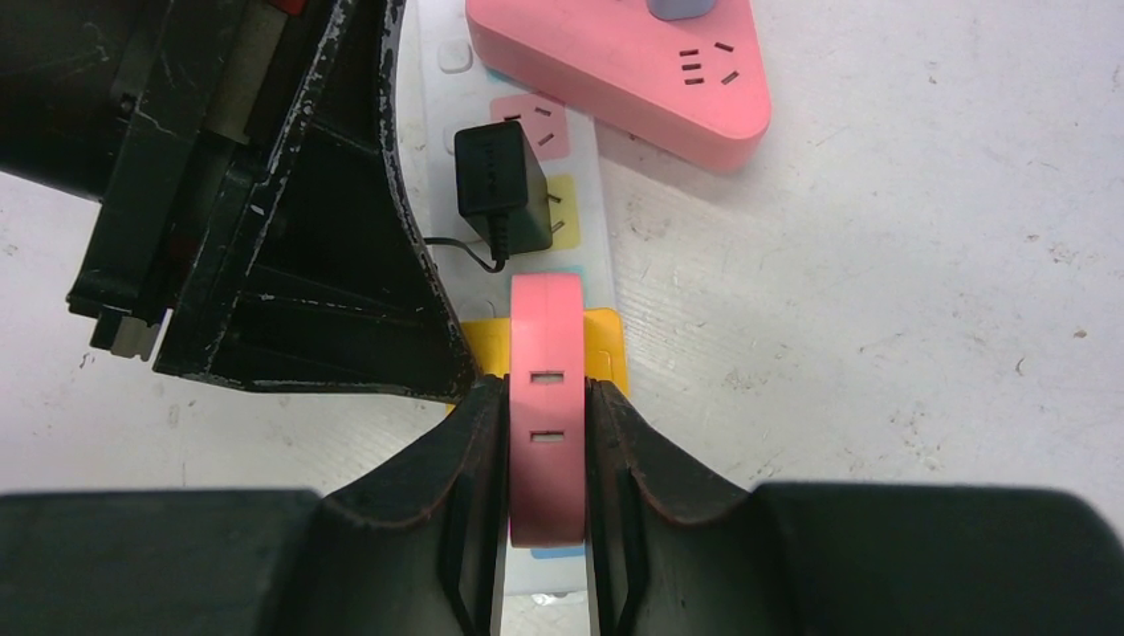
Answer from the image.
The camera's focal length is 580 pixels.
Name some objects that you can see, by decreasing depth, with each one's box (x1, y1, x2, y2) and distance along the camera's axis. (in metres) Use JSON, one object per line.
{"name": "white power strip", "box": [416, 0, 616, 595], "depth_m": 0.289}
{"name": "pink power strip", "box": [467, 0, 771, 172], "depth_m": 0.225}
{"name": "black power adapter", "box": [455, 121, 553, 266], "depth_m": 0.203}

